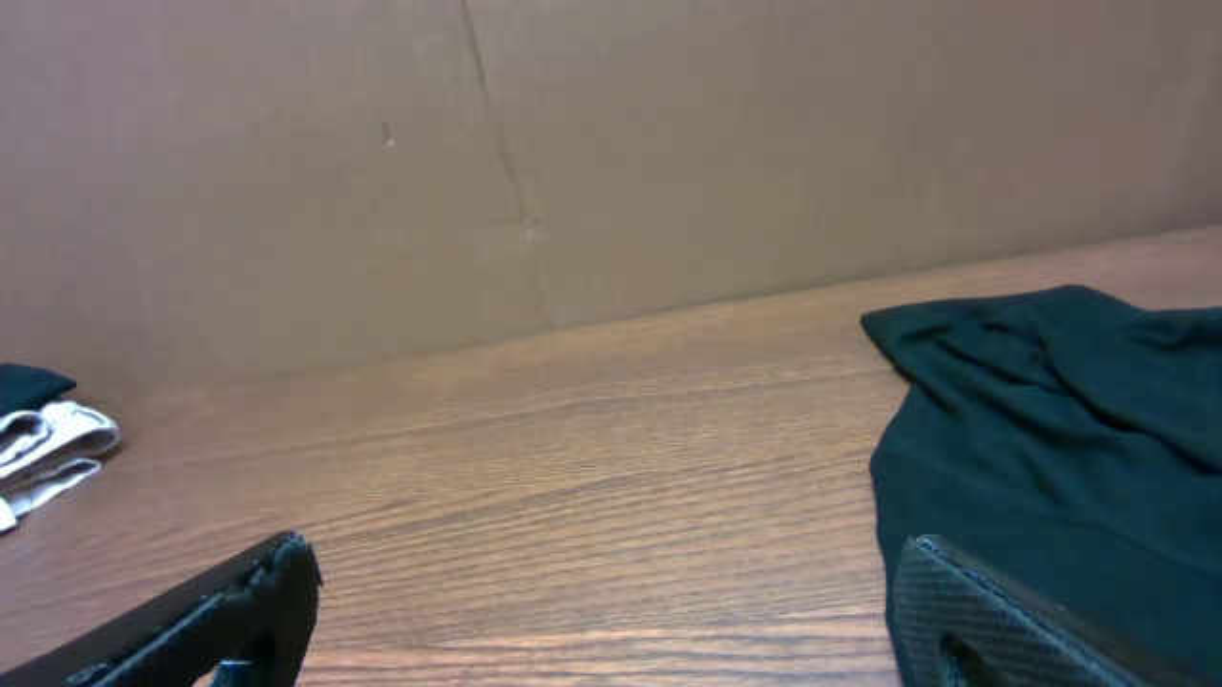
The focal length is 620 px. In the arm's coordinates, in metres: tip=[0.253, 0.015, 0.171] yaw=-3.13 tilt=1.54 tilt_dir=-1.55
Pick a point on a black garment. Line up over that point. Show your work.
Black garment: at (1045, 460)
Where the gripper would land: below the image
Gap right in the image ≈ 0.206 m
Gap up in the image ≈ 0.202 m
Image right, in the arm's axes = (cos(yaw), sin(yaw)) = (cos(-3.13), sin(-3.13)) = (-1.000, -0.012)
Image up, in the arm's axes = (-sin(yaw), cos(yaw)) = (0.012, -1.000)
Move = gap right * image right + gap up * image up = 0.206 * (-1.000, -0.012) + 0.202 * (0.012, -1.000) = (-0.204, -0.204) m
Target = tip + move = (0.253, 0.015) + (-0.204, -0.204) = (0.049, -0.189) m
Distance to move = sqrt((-0.204)^2 + (-0.204)^2) = 0.288 m
Lined up already (within 0.02 m)? 0.288 >= 0.02, so no
